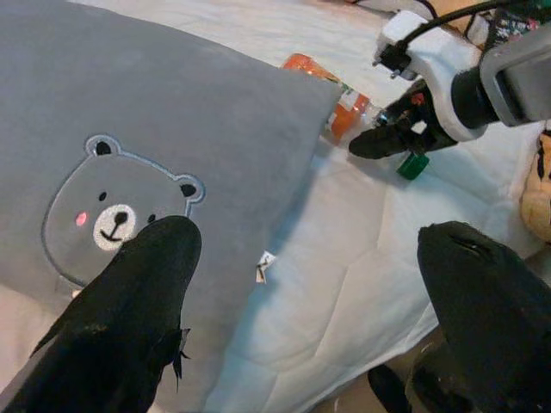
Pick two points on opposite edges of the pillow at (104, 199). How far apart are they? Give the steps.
Real span ≈ 21.0 cm
Opposite edges: (58, 309), (177, 31)
Span in the image = √((177 - 58)² + (309 - 31)²) = 302 px
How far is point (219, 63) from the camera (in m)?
0.261
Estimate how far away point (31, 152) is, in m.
0.202
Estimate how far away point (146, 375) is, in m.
0.071
